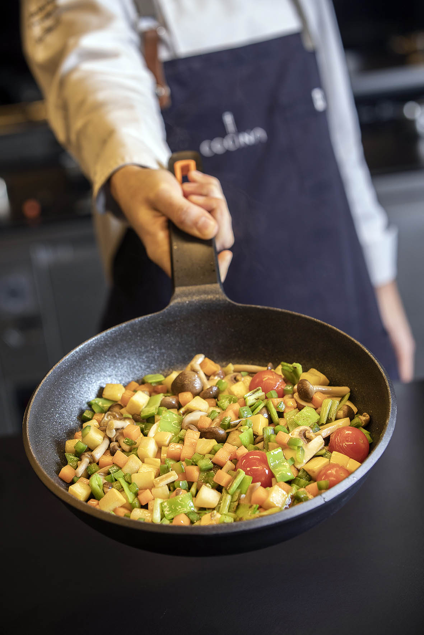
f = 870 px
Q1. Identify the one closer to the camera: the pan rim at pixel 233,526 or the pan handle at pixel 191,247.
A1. I'd say the pan rim.

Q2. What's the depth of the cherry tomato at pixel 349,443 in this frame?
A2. I'd estimate 656mm.

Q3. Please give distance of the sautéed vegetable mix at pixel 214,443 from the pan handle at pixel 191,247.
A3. Just about 185mm.

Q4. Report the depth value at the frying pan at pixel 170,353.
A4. Somewhere near 792mm.

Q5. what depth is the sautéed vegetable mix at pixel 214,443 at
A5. The sautéed vegetable mix at pixel 214,443 sits about 683mm away.

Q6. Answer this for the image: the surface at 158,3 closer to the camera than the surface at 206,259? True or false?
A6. false

